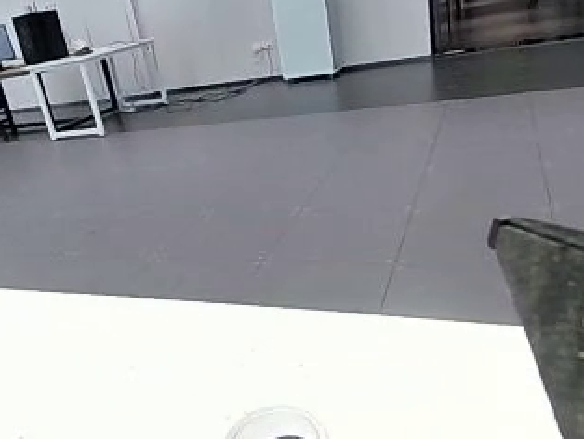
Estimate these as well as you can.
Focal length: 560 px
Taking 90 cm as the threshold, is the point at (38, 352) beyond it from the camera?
No

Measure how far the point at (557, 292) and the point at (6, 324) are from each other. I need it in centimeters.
Just about 50.1 cm.

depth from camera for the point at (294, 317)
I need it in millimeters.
That's 434 mm.

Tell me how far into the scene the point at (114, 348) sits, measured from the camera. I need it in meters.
0.425 m, roughly.

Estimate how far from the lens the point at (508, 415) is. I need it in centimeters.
About 32.2 cm.

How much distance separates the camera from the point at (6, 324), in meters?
About 0.483 m.

